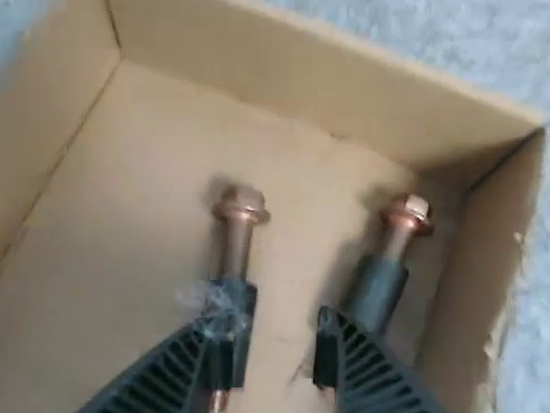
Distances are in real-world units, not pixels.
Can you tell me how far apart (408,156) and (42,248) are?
138 millimetres

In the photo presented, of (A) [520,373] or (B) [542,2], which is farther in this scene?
(B) [542,2]

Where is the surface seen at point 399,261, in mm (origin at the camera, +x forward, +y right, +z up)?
(174, 43, -19)

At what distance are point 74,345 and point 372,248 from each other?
110mm

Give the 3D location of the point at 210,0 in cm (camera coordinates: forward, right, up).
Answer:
(16.0, -2.0, 6.4)

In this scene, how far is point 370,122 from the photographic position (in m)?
0.185

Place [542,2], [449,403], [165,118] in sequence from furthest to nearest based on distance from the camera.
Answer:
[542,2] → [165,118] → [449,403]

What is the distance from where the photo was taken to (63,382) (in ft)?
0.534

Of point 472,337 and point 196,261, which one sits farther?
point 196,261

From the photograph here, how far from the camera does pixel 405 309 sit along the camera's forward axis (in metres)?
0.180

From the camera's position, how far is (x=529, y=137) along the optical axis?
0.160 m

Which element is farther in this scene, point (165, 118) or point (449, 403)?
point (165, 118)

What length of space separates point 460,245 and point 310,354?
0.066 m

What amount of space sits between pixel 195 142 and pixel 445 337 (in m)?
0.114

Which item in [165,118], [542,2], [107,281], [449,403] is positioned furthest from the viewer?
[542,2]

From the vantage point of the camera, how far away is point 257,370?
0.169m

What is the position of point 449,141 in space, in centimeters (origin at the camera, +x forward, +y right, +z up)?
(17.7, 6.1, 2.3)

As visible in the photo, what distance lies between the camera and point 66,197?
184mm

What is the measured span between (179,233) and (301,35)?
0.080 meters

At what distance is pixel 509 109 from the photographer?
0.155 m

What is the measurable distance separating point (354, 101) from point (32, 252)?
124 millimetres

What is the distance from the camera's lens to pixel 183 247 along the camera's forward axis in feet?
0.596

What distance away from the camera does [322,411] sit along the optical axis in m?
0.166
